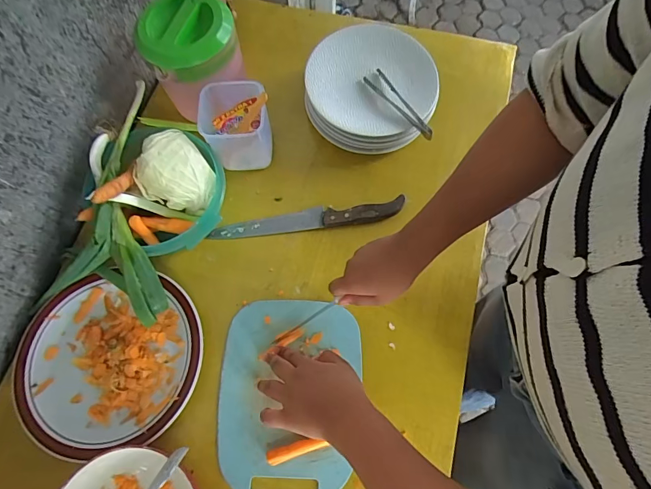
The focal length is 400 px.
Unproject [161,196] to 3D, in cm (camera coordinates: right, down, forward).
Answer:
(-21.9, -6.4, 53.8)

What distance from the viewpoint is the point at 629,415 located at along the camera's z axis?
0.194 m

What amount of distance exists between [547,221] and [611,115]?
7.4cm

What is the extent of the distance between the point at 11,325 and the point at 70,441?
18.5 centimetres

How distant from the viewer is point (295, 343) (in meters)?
0.542

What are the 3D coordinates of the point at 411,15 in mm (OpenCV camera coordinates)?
(357, -952, 1678)

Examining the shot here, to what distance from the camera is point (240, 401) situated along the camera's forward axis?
1.713 feet

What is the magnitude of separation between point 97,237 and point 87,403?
0.214 metres

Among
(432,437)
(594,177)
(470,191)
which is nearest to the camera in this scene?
(594,177)

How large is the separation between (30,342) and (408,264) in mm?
512

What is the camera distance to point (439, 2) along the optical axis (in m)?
1.749

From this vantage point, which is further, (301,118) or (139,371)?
(301,118)

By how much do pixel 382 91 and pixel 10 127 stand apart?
49.5cm

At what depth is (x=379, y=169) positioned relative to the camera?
636mm

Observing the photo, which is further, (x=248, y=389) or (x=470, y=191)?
(x=248, y=389)

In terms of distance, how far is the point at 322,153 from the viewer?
0.659 m

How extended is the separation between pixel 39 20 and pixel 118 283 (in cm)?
33.4

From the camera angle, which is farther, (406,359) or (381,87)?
(381,87)

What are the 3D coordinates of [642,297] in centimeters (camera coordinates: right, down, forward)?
(15.7, 2.6, 19.7)

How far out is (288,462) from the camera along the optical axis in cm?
49.4

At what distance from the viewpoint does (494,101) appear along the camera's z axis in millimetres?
687

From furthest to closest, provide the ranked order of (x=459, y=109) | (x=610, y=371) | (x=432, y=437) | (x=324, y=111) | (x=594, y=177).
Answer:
(x=459, y=109) → (x=324, y=111) → (x=432, y=437) → (x=594, y=177) → (x=610, y=371)

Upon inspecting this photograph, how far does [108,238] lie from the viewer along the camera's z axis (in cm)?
51.5
